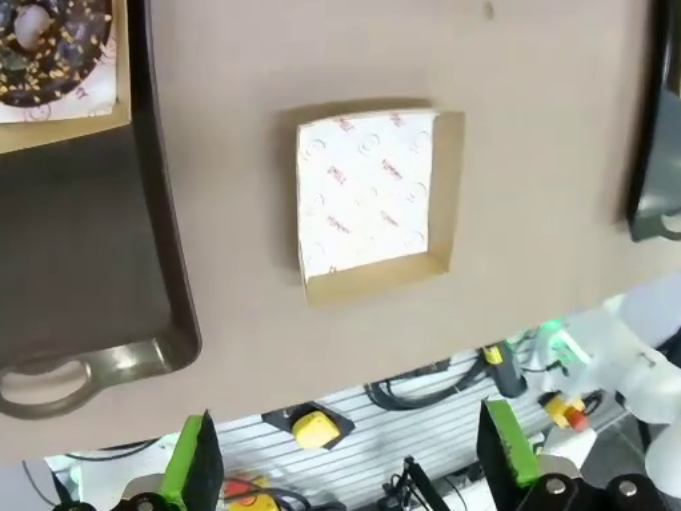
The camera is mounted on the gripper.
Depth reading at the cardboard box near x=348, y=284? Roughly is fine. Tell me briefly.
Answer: Depth: 396 millimeters.
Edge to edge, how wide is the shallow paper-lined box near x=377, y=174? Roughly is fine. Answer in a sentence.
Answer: I'd estimate 127 millimeters.
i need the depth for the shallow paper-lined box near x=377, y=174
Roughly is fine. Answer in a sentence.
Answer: I'd estimate 372 millimeters.
